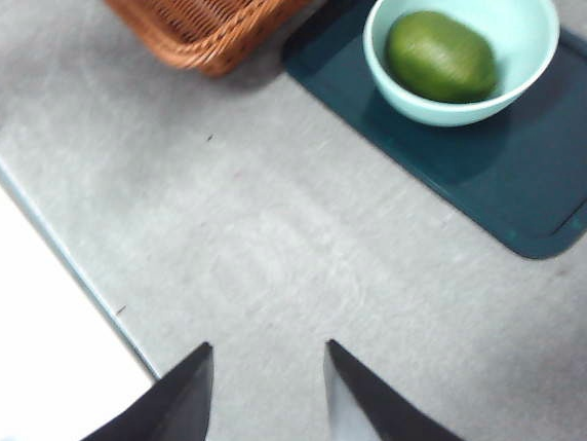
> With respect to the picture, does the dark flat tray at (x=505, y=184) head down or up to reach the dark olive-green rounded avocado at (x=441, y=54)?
up
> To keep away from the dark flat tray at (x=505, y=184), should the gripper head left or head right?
left
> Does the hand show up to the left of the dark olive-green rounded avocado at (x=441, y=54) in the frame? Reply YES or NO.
YES
